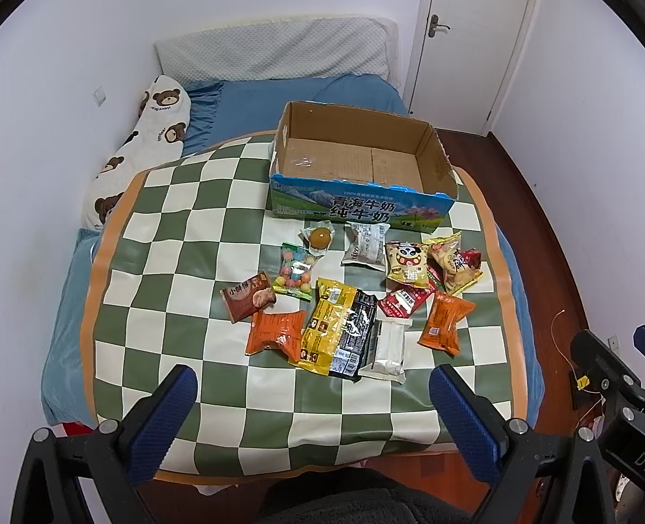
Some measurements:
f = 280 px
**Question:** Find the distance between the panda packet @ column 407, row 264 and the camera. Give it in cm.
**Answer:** 46.5

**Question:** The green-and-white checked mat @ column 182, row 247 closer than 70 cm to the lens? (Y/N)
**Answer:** Y.

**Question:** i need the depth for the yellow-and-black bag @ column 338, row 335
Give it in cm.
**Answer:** 39.6

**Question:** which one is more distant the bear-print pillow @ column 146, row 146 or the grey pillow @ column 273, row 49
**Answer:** grey pillow

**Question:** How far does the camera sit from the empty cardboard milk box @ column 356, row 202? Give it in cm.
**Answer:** 43.4

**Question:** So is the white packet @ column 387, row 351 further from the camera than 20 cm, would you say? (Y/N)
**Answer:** Y.

